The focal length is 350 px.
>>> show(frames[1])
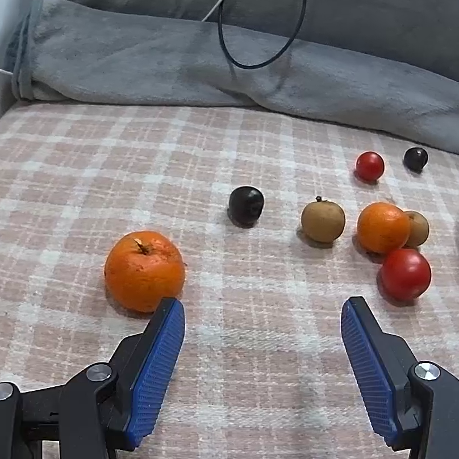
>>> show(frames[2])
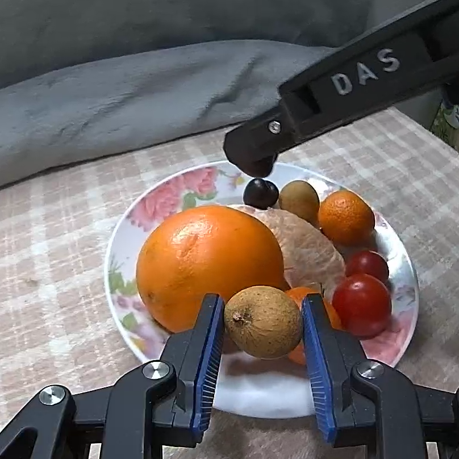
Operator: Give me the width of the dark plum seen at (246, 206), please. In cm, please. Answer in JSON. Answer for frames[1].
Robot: {"value_cm": 2.3}
